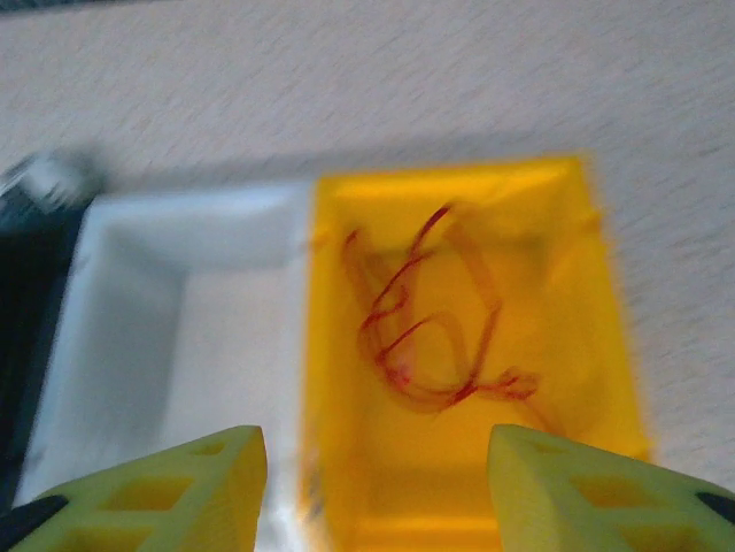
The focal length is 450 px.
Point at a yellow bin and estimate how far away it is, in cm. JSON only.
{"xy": [465, 313], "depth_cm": 24.8}
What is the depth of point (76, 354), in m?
0.203
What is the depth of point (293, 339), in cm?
18.2
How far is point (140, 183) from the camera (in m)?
0.331
